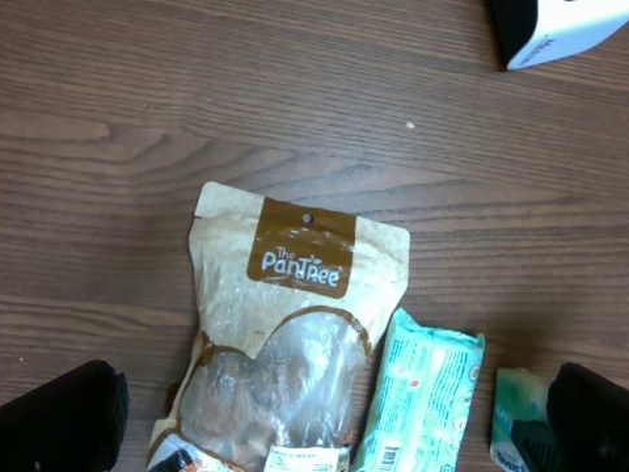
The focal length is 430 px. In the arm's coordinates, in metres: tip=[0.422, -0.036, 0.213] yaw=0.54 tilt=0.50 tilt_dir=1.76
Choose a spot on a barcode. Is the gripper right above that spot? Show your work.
Barcode: pixel (391, 450)
Going straight down, the gripper lands at: (269, 291)
Gap right in the image ~ 0.088 m
Gap up in the image ~ -0.117 m
Image right, in the arm's axes = (cos(yaw), sin(yaw)) = (cos(0.54), sin(0.54)) = (0.858, 0.514)
Image up, in the arm's axes = (-sin(yaw), cos(yaw)) = (-0.514, 0.858)
Move = gap right * image right + gap up * image up = 0.088 * (0.858, 0.514) + (-0.117) * (-0.514, 0.858) = (0.136, -0.055) m
Target = tip + move = (0.422, -0.036) + (0.136, -0.055) = (0.558, -0.091) m
Distance to move = sqrt(0.136**2 + (-0.055)**2) = 0.147 m
Lined up (within 0.02 m)? 0.147 >= 0.02, so no
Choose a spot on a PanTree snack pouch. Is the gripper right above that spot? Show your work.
PanTree snack pouch: pixel (303, 268)
Going straight down, the gripper lands at: (269, 291)
Gap right in the image ~ 0.023 m
Gap up in the image ~ 0.014 m
Image right, in the arm's axes = (cos(yaw), sin(yaw)) = (cos(0.54), sin(0.54)) = (0.858, 0.514)
Image up, in the arm's axes = (-sin(yaw), cos(yaw)) = (-0.514, 0.858)
Move = gap right * image right + gap up * image up = 0.023 * (0.858, 0.514) + 0.014 * (-0.514, 0.858) = (0.013, 0.024) m
Target = tip + move = (0.422, -0.036) + (0.013, 0.024) = (0.435, -0.012) m
Distance to move = sqrt(0.013**2 + 0.024**2) = 0.027 m
Lined up (within 0.02 m)? 0.027 >= 0.02, so no
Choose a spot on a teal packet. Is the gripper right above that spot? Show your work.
Teal packet: pixel (419, 408)
Going straight down, the gripper lands at: (269, 291)
Gap right in the image ~ 0.109 m
Gap up in the image ~ -0.088 m
Image right, in the arm's axes = (cos(yaw), sin(yaw)) = (cos(0.54), sin(0.54)) = (0.858, 0.514)
Image up, in the arm's axes = (-sin(yaw), cos(yaw)) = (-0.514, 0.858)
Move = gap right * image right + gap up * image up = 0.109 * (0.858, 0.514) + (-0.088) * (-0.514, 0.858) = (0.139, -0.019) m
Target = tip + move = (0.422, -0.036) + (0.139, -0.019) = (0.561, -0.055) m
Distance to move = sqrt(0.139**2 + (-0.019)**2) = 0.140 m
Lined up (within 0.02 m)? 0.140 >= 0.02, so no
